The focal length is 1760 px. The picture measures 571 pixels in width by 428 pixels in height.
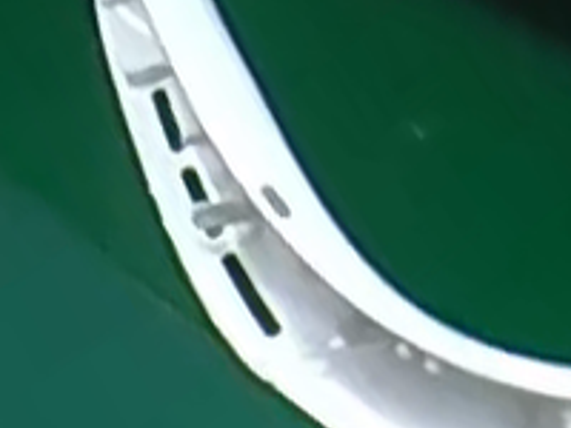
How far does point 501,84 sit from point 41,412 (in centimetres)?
40.5

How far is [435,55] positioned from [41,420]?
0.384 metres

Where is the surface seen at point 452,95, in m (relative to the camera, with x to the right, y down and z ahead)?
(0.066, -0.047, 0.712)

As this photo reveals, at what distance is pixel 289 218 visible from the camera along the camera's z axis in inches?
13.34

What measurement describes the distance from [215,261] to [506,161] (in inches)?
14.24

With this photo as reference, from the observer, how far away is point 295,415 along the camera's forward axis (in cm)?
35.4

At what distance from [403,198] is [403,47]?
0.062 metres

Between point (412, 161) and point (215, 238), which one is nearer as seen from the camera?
point (215, 238)

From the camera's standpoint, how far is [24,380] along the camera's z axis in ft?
1.165

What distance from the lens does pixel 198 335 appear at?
0.369 metres

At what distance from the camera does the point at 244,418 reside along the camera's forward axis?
35.1 centimetres

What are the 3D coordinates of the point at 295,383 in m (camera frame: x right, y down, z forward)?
(0.002, 0.034, 0.363)

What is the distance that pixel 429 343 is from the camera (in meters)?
0.326

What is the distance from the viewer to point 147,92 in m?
0.426

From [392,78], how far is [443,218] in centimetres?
6.9

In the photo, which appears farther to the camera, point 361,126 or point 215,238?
point 361,126

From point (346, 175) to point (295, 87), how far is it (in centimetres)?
4.9

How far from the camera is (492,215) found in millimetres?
739

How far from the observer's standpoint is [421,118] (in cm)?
70.5

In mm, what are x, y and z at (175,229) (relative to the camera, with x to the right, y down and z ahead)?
(-24, 4, 391)
